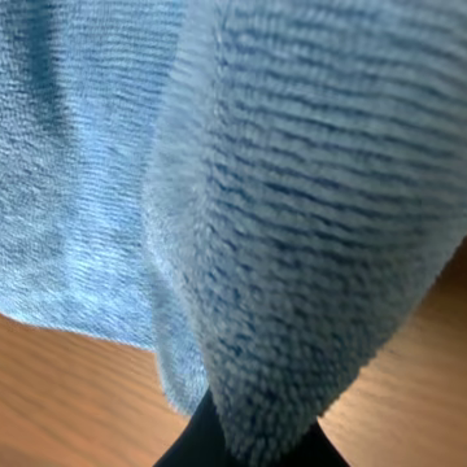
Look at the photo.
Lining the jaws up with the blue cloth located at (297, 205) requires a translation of 0.7 cm right and 4.8 cm up.
